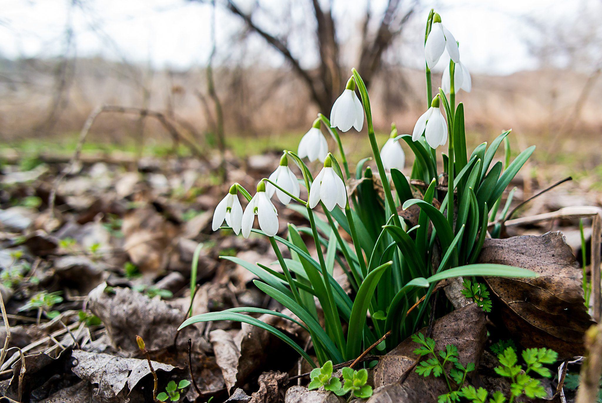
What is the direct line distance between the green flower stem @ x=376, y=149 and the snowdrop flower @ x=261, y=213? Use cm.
Approx. 5.9 centimetres.

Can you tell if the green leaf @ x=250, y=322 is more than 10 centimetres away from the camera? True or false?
True.

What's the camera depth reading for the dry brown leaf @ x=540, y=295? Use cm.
Approx. 17.8 centimetres.

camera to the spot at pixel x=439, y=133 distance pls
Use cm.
Approx. 17.4 centimetres.

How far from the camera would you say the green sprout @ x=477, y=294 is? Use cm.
Approx. 18.5 centimetres.

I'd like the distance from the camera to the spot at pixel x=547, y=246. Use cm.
Approx. 18.5 centimetres.

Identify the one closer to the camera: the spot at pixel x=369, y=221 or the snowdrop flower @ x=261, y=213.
The snowdrop flower @ x=261, y=213.

